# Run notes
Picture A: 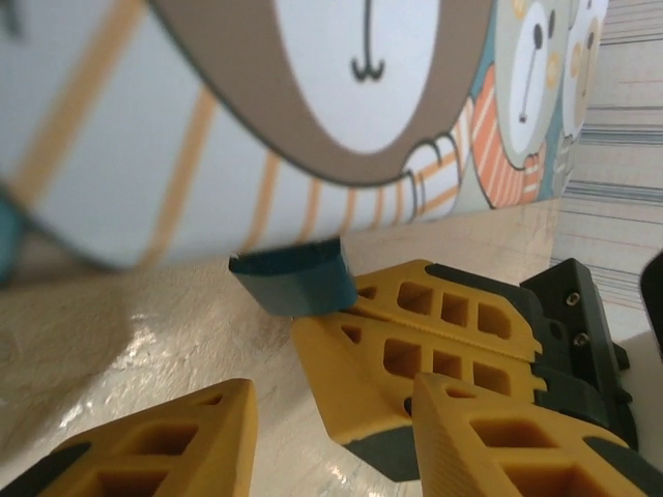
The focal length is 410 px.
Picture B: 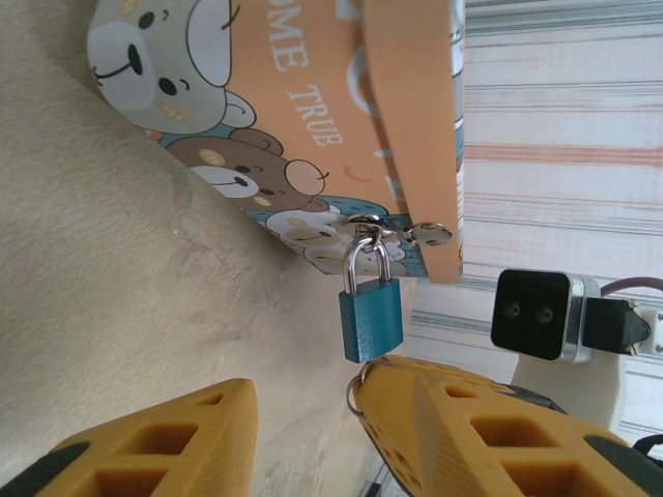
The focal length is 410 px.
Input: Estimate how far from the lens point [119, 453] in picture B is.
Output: Around 6.2 cm.
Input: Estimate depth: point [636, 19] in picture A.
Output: Around 46.4 cm.
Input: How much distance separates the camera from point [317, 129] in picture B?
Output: Around 9.2 cm.
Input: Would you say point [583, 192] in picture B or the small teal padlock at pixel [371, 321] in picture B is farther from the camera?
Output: Point [583, 192] in picture B.
